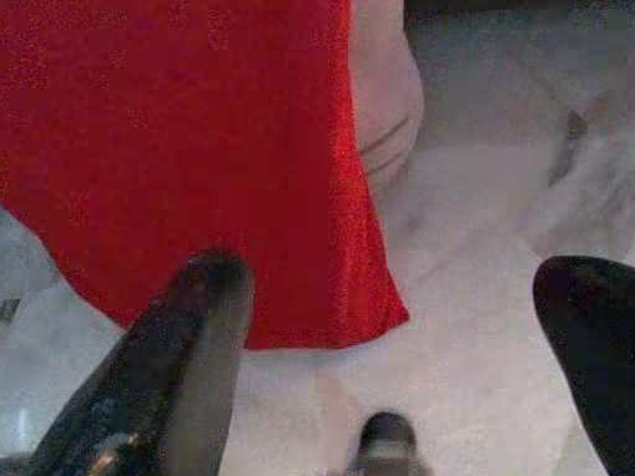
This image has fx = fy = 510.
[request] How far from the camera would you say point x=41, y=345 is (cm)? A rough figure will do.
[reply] About 71 cm from the camera.
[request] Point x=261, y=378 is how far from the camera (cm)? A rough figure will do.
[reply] Somewhere near 64 cm.
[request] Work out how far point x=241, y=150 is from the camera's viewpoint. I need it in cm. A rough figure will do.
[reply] Maybe 35 cm.
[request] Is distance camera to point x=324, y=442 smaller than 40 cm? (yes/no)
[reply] No
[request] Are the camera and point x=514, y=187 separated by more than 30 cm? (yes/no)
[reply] Yes
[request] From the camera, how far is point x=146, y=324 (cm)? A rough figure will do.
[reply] I'd estimate 7 cm.
